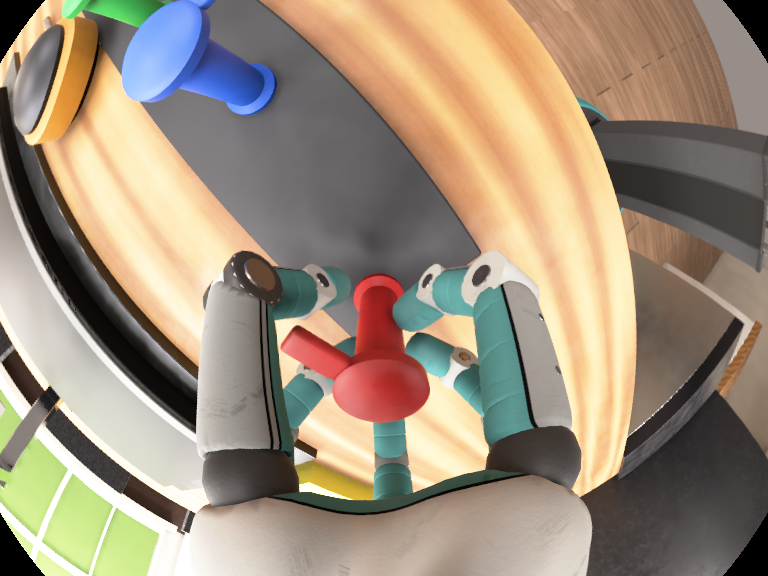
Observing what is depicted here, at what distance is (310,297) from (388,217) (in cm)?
7.3

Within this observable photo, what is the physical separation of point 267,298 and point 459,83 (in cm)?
14.2

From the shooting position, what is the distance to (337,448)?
9.76 inches

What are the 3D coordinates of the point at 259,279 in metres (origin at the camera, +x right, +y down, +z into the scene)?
(-0.032, -0.002, 0.064)

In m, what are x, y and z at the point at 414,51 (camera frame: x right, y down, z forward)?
(0.016, -0.127, 0.104)

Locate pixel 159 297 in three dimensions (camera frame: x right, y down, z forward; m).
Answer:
(-0.181, 0.008, 0.163)

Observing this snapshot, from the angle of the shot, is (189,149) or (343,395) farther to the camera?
(189,149)

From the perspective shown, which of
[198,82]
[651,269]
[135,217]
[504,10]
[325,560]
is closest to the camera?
[325,560]

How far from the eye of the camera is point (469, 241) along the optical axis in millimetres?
148

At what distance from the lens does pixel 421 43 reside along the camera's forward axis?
0.332 feet

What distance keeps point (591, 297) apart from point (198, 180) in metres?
0.30

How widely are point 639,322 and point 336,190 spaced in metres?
1.04

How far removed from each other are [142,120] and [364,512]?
23.3cm

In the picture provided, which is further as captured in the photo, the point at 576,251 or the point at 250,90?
the point at 576,251

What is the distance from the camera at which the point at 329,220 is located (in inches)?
5.54

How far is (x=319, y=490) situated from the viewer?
247 millimetres

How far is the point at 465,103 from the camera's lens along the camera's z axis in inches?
4.63

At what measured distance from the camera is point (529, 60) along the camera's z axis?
102mm

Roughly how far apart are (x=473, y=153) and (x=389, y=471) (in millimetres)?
173

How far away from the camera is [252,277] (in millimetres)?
62

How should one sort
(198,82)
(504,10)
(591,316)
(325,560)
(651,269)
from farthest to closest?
(651,269) > (591,316) > (504,10) > (198,82) > (325,560)

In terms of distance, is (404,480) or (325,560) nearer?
(325,560)

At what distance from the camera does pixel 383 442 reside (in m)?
0.12
